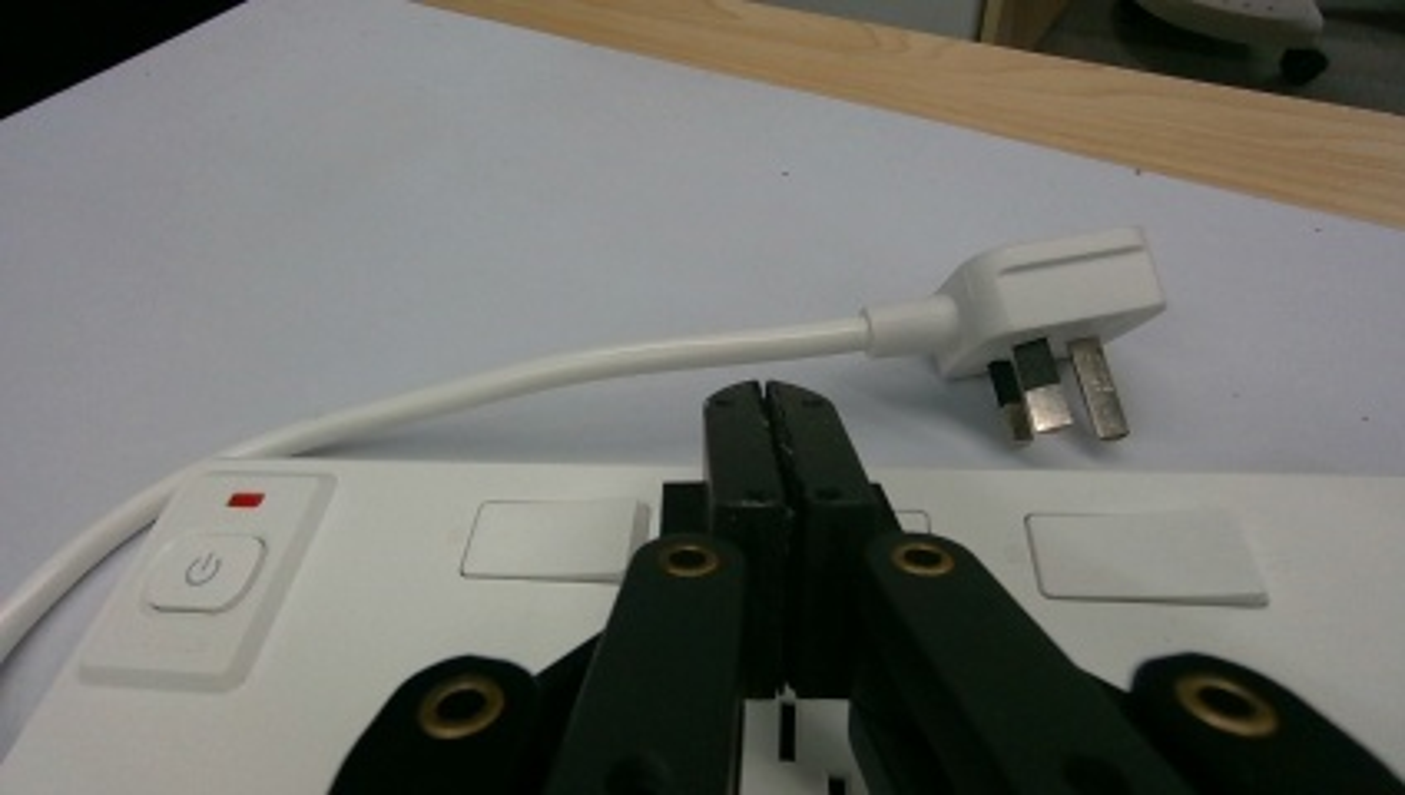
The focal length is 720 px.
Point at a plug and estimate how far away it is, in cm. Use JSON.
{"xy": [1035, 303], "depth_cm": 12.6}
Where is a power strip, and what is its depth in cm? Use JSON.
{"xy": [329, 571], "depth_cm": 11.6}
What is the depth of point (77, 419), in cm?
18.2
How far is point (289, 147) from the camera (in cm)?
25.8
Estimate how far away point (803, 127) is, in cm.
22.7
